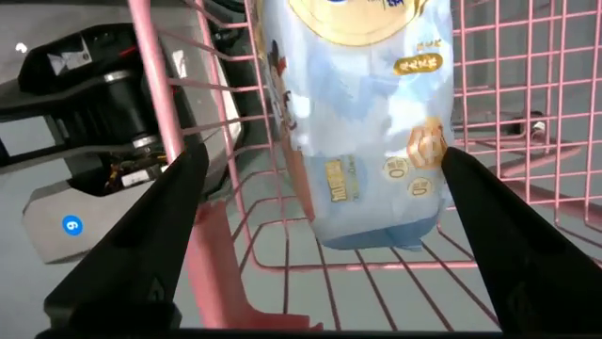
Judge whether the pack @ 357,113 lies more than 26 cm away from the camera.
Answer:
No
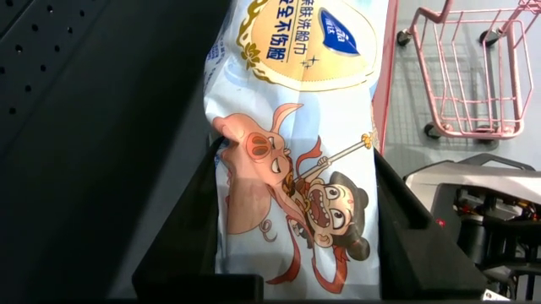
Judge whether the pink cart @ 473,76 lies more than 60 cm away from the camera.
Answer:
Yes
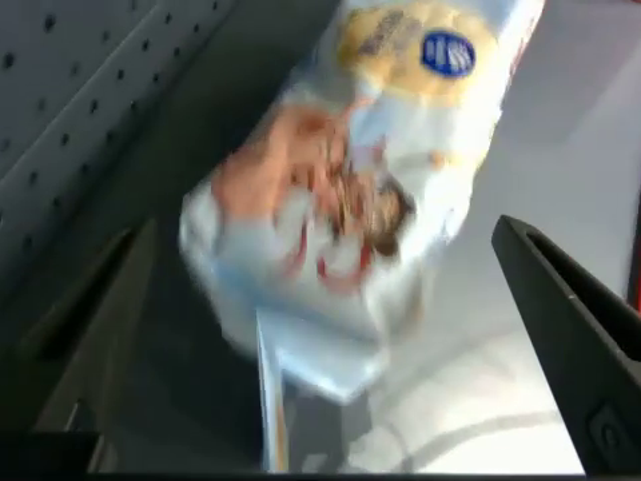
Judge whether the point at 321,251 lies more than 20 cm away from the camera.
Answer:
No
